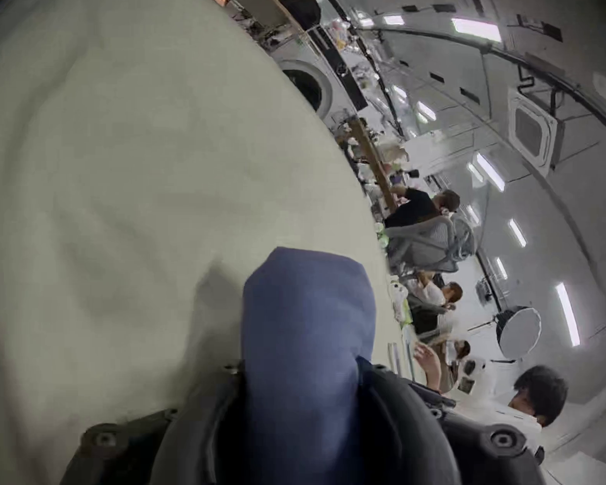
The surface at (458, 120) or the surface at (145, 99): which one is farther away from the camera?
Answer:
surface at (458, 120)
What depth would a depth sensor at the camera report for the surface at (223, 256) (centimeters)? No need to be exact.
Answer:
11
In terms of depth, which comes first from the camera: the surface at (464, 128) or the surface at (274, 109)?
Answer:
surface at (274, 109)
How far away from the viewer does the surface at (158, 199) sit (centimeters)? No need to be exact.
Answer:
9
